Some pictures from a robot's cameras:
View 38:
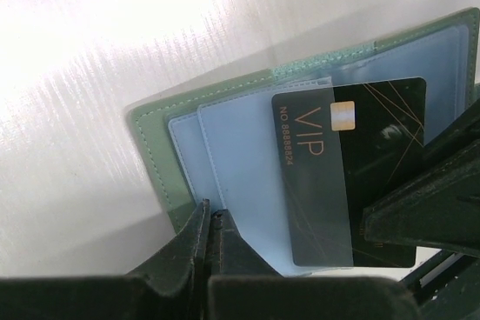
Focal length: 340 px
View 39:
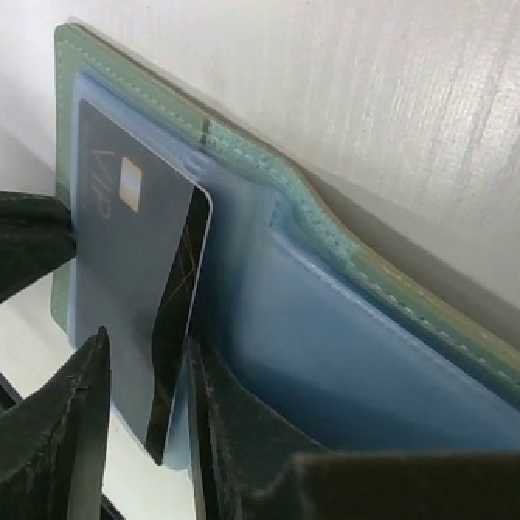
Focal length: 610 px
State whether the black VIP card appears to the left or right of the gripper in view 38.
Right
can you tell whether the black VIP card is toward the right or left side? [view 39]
Left
